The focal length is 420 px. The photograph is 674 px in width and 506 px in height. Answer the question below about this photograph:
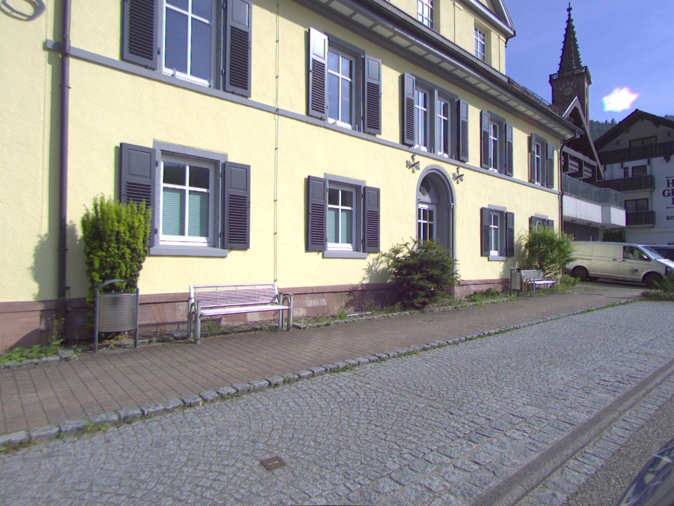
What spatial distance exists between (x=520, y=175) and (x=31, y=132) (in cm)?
1511

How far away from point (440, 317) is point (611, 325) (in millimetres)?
3314

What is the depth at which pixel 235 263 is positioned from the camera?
25.7ft

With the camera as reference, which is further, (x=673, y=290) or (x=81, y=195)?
(x=673, y=290)

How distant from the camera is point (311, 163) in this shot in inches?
359

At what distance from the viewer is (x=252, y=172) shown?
813 cm

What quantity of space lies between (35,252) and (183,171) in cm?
332

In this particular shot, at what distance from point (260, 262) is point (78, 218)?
3.20 meters

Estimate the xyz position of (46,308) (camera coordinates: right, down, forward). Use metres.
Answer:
(-4.05, 0.74, 5.81)

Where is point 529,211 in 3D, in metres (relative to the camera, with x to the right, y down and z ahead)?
(7.48, -1.57, 16.33)

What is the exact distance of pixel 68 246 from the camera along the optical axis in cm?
605

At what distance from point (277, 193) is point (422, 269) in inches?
153

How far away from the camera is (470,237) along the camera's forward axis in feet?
43.9

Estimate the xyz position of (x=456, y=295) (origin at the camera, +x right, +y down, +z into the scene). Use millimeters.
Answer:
(3150, 1074, 11077)

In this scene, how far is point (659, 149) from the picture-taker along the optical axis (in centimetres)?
3490

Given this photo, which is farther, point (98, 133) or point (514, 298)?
point (514, 298)

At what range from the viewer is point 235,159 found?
7900 millimetres

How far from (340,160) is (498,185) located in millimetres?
7528

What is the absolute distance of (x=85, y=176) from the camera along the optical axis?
6.22 meters

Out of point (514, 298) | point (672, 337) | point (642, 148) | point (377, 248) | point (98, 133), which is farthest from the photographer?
point (642, 148)

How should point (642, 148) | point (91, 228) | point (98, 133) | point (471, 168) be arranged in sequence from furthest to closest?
point (642, 148) → point (471, 168) → point (98, 133) → point (91, 228)

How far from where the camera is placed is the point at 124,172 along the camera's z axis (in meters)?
6.50

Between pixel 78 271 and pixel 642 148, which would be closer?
pixel 78 271
